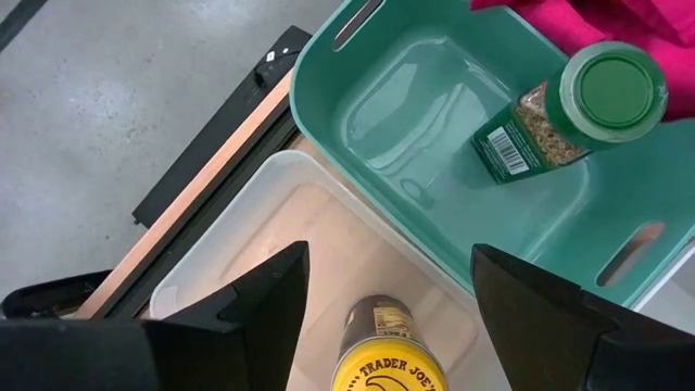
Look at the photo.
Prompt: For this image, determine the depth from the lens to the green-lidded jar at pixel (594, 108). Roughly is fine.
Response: 6 in

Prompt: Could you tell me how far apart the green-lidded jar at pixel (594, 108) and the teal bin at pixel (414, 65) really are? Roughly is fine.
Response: 5 in

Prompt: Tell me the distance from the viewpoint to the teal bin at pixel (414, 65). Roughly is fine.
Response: 10 in

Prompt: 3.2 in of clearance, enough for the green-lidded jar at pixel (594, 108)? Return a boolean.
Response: true

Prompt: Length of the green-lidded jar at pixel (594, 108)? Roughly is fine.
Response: 4 in

